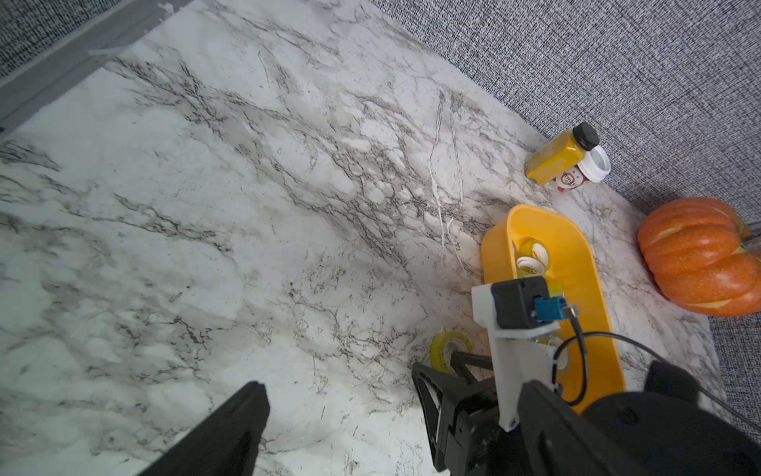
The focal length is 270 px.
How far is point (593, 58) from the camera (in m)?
0.46
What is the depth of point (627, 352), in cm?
43.9
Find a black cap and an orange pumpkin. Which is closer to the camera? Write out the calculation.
Black cap: pixel (585, 134), depth ≈ 39.6 cm
Orange pumpkin: pixel (685, 258), depth ≈ 46.8 cm
Comparison: 39.6 < 46.8
Closer: black cap
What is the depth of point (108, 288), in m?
0.20
